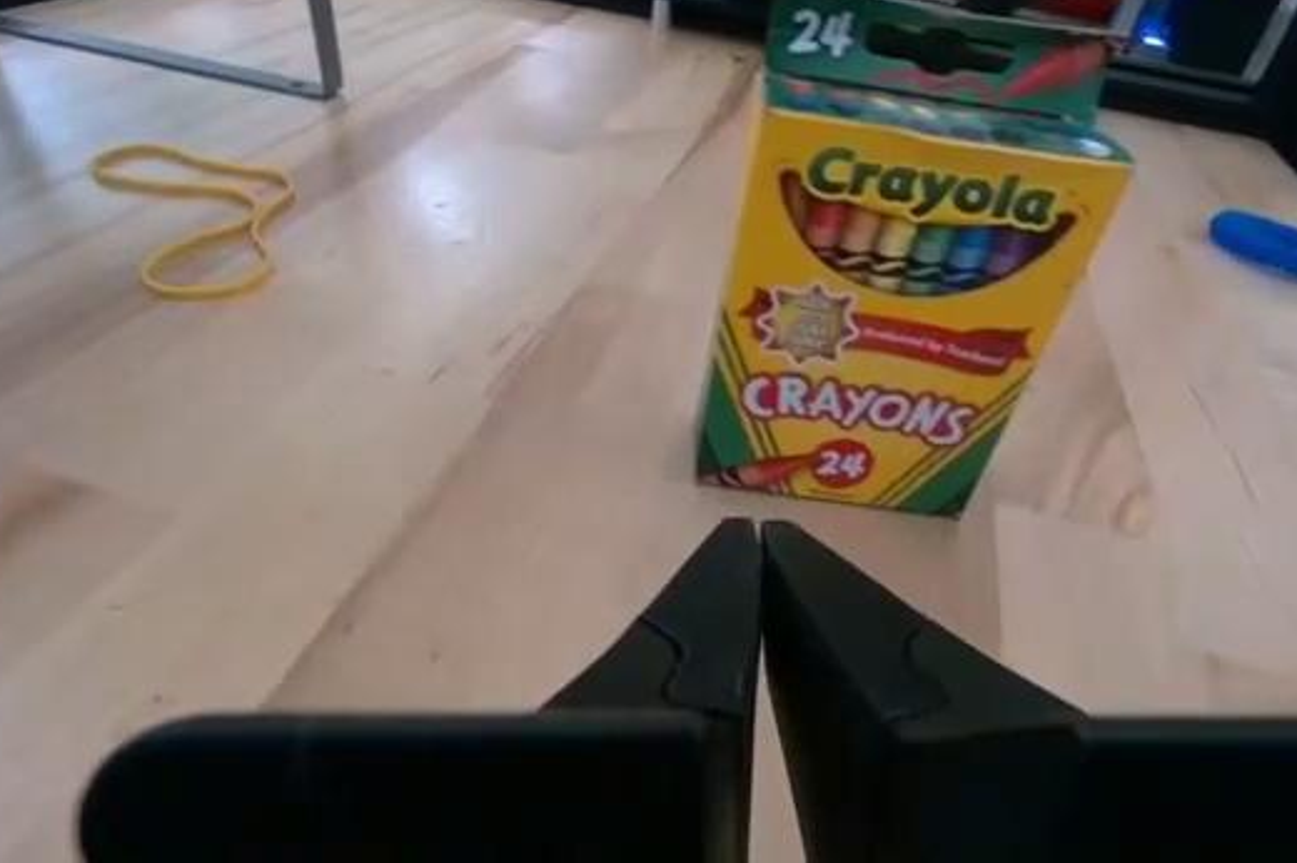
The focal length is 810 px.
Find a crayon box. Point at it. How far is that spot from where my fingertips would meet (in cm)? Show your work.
Where the fingertips would meet: at (762, 563), depth ≈ 11.0 cm
Crayon box: at (939, 175), depth ≈ 15.5 cm
Ahead = object depth − fingertip depth = 15.5 − 11.0 = 4.5 cm
Right of the fingertips ≈ 3.8 cm
Down from the fingertips ≈ -6.6 cm
Distance = √(ahead² + right² + down²) = √(4.5² + 3.8² + (-6.6)²) = 8.8 cm
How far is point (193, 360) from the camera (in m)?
0.226
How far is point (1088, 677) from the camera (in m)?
0.176
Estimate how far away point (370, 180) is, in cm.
32.6
